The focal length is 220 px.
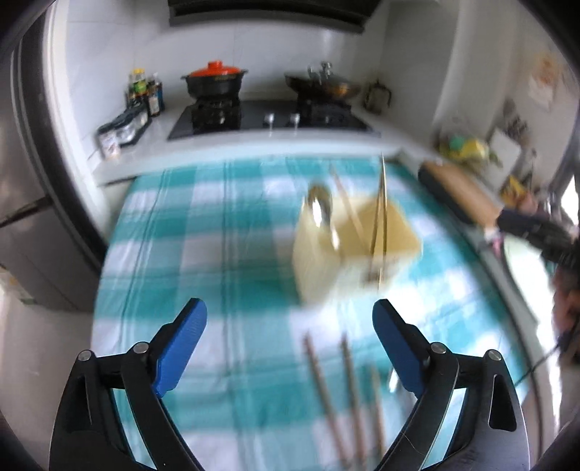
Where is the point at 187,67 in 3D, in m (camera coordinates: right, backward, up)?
(-0.463, -0.729, 0.795)

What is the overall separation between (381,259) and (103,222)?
2.514ft

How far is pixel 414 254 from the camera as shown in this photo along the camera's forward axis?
10.32 inches

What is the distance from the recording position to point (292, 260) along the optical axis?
39.4cm

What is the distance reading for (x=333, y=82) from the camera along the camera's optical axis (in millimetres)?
635

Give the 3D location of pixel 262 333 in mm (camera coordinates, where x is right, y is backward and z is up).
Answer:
(-37, -302, -135)

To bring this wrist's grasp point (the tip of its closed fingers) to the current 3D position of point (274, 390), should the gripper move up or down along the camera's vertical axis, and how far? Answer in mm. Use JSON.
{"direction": "down", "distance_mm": 164}

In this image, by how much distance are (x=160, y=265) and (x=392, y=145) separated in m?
0.789

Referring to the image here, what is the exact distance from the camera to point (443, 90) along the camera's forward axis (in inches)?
23.37

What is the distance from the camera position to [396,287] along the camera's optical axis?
37.2cm

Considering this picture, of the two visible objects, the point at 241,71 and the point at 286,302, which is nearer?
the point at 286,302

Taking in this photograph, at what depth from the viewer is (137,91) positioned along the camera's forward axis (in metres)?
0.614

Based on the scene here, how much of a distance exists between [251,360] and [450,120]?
3.569 ft

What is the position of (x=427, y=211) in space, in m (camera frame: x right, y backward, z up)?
(0.390, -0.537, 0.080)

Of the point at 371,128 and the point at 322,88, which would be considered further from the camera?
the point at 371,128

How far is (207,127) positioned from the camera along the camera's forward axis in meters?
0.633

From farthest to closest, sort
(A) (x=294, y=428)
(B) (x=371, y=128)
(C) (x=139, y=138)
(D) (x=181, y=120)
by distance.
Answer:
(B) (x=371, y=128) → (D) (x=181, y=120) → (C) (x=139, y=138) → (A) (x=294, y=428)

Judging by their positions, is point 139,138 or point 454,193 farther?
point 139,138

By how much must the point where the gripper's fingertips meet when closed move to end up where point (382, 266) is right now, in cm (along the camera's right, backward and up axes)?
(11.8, -12.9, 0.2)

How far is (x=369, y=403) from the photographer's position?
0.236 meters

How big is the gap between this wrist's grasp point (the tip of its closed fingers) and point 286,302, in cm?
21.8

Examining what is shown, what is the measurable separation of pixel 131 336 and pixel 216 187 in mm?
380

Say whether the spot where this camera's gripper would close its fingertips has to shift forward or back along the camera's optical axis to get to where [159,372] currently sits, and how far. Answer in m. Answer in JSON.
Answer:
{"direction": "back", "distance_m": 0.071}

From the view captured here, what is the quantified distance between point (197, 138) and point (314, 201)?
0.485 m

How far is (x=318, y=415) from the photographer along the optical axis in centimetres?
22.7

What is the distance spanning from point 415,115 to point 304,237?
94.2cm

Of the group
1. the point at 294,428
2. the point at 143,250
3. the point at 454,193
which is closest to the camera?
the point at 294,428
